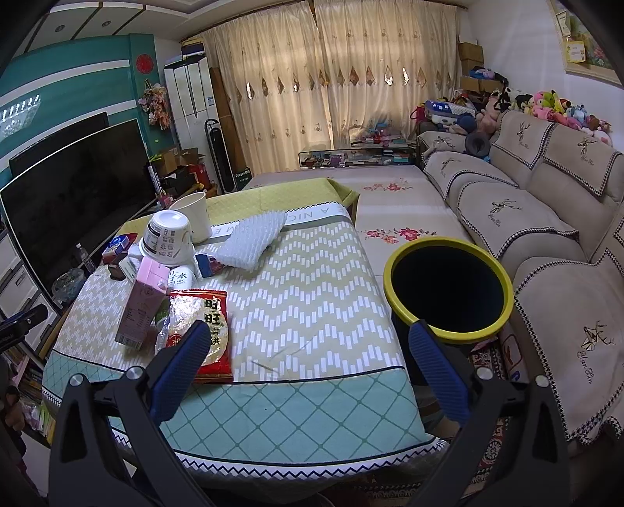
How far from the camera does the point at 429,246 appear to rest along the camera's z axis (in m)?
0.42

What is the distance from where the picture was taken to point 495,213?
85.8 centimetres

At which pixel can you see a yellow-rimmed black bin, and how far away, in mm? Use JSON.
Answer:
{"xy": [449, 288], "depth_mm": 445}

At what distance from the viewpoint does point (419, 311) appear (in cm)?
50.3

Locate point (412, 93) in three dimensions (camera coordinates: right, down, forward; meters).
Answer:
(1.177, -1.857, 2.086)

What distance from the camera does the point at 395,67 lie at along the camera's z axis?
76.01 inches

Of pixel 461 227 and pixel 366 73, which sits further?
pixel 366 73

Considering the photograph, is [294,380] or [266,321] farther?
[266,321]

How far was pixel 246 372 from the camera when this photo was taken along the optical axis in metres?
0.22

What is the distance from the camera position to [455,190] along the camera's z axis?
1.27 meters

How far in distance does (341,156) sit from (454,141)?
1243 millimetres

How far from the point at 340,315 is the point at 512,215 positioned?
1.03 meters

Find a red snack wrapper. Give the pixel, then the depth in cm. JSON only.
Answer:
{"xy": [221, 356], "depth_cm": 21.4}

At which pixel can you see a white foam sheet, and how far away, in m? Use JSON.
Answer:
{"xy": [254, 237], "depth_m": 0.358}

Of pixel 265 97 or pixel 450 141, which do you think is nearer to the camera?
pixel 450 141

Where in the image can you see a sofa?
(546, 217)

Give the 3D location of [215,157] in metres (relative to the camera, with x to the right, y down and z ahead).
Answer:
(-1.014, -1.064, 2.288)

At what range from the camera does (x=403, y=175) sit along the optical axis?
2.01m

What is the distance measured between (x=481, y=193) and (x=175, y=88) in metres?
2.94

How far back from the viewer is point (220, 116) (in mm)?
2334

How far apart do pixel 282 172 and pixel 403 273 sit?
2.52m
